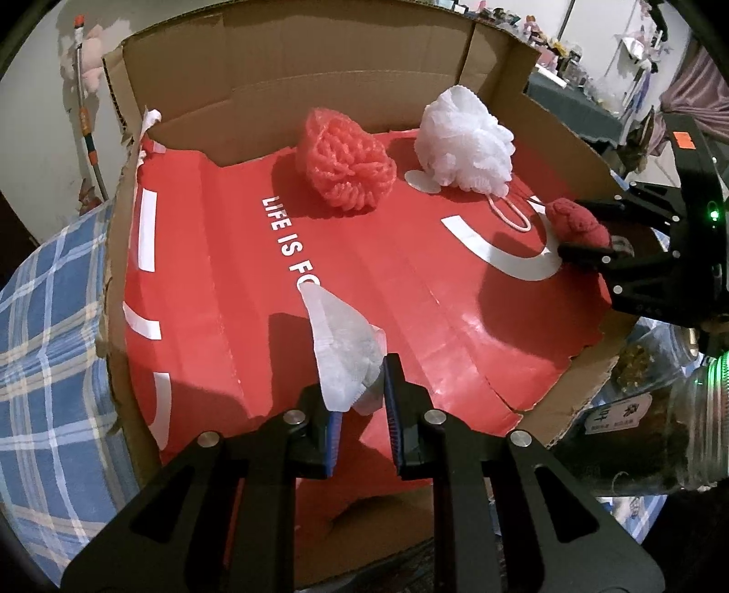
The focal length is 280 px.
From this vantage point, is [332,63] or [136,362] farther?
[332,63]

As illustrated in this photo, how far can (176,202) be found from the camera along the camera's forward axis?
0.138m

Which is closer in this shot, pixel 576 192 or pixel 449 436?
pixel 449 436

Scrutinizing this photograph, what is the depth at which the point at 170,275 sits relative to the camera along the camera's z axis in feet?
0.380

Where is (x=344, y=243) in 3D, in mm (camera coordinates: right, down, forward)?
(-11, -29, 172)

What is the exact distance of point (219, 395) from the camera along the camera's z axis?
103 millimetres

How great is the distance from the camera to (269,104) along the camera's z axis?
16.7cm

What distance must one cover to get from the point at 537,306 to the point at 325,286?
0.143 metres

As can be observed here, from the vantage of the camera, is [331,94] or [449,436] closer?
[449,436]

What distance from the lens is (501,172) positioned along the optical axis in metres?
0.186

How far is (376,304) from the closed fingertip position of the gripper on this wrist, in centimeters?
3.7

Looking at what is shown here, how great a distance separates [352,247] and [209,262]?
0.085 metres

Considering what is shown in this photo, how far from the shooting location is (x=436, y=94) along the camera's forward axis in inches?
8.57

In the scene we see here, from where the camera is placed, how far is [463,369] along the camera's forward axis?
0.140m

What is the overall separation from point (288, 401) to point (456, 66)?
11.77 inches

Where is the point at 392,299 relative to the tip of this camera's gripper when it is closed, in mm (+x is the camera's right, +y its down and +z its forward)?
(17, -30, 26)

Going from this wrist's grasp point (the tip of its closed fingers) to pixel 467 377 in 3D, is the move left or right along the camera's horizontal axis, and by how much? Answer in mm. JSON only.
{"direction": "right", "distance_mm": 56}

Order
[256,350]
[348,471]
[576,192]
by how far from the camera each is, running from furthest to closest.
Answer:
[576,192] > [256,350] > [348,471]

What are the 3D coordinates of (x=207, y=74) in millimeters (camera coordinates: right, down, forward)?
(-101, -142, 122)

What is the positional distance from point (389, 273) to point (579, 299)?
0.159 m

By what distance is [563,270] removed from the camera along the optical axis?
0.189m

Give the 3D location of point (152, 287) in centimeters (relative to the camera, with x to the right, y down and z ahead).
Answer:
(-9.9, -0.2, 10.6)

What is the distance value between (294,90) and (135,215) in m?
0.142

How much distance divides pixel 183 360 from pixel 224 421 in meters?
0.031

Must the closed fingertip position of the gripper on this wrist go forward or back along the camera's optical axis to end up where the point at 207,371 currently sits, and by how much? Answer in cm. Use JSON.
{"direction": "back", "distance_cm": 2.5}

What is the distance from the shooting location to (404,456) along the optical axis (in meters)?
0.062

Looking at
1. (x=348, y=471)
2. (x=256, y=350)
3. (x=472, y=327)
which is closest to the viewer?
(x=348, y=471)
